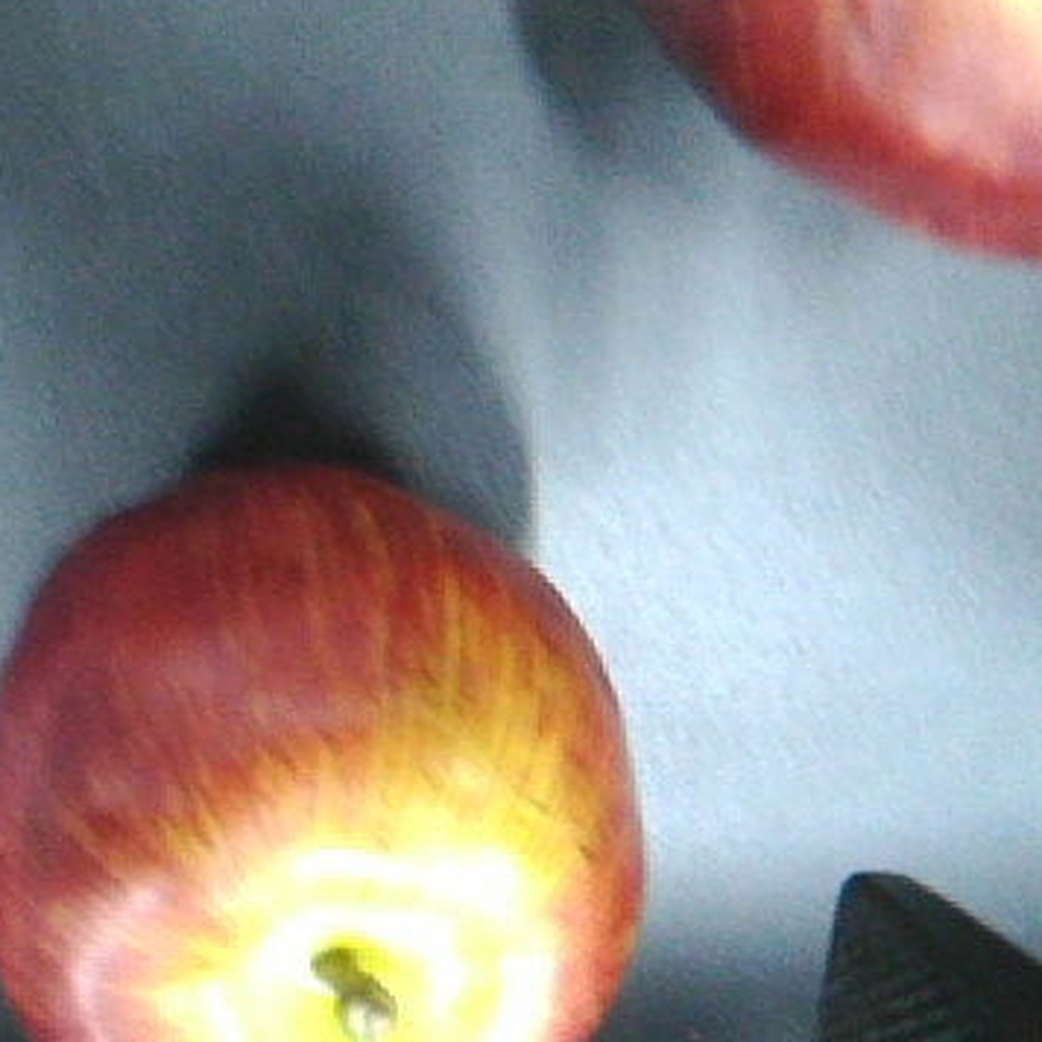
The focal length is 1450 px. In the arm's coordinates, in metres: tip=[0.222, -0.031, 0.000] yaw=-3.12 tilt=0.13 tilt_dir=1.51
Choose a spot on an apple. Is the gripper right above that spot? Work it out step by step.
Apple: pixel (279, 782)
Spot straight below the gripper: (362, 857)
Gap right in the image ≈ -0.008 m
Gap up in the image ≈ 0.005 m
Image right, in the arm's axes = (cos(yaw), sin(yaw)) = (cos(-3.12), sin(-3.12)) = (-1.000, -0.022)
Image up, in the arm's axes = (-sin(yaw), cos(yaw)) = (0.022, -1.000)
Move = gap right * image right + gap up * image up = -0.008 * (-1.000, -0.022) + 0.005 * (0.022, -1.000) = (0.008, -0.005) m
Target = tip + move = (0.222, -0.031) + (0.008, -0.005) = (0.230, -0.036) m
Length of the move = sqrt(0.008^2 + (-0.005)^2) = 0.009 m
Lined up (within 0.02 m)? 0.009 < 0.02, so yes
